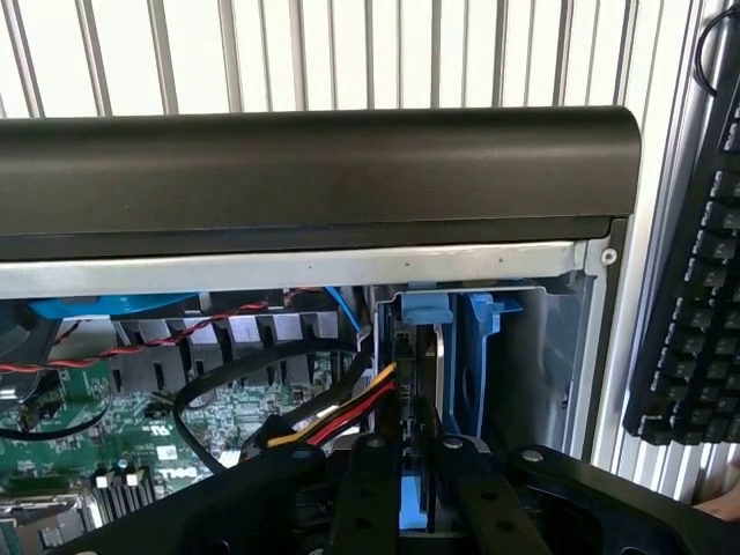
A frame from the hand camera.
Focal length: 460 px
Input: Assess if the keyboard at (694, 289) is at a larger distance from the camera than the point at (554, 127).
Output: Yes
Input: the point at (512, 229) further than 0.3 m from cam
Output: No
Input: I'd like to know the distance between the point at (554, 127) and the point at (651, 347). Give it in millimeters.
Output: 271 mm
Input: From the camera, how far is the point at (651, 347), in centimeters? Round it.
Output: 33 cm
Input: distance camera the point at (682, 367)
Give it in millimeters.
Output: 311 mm
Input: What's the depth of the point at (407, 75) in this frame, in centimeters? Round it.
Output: 28 cm
